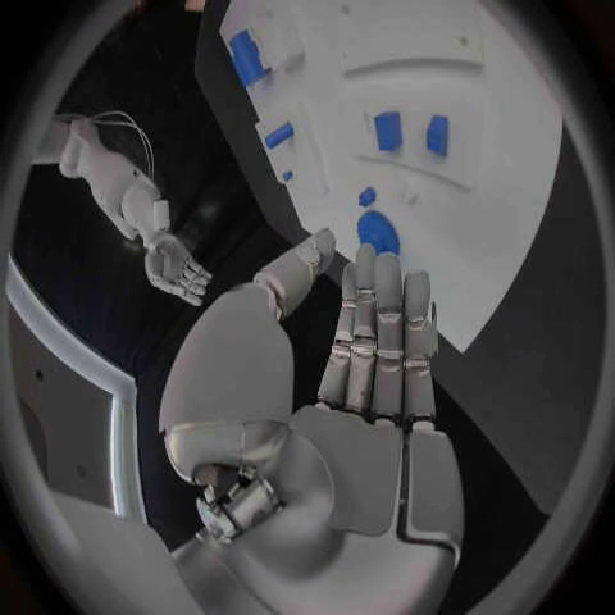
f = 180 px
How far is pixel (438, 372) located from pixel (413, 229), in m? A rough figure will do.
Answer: 0.24 m
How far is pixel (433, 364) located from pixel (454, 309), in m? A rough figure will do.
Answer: 0.16 m
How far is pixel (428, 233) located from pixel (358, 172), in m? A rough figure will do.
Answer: 0.09 m
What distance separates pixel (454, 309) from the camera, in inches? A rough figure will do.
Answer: 6 in
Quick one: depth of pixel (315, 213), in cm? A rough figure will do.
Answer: 31 cm
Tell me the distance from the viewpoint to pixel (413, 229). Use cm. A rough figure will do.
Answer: 15 cm
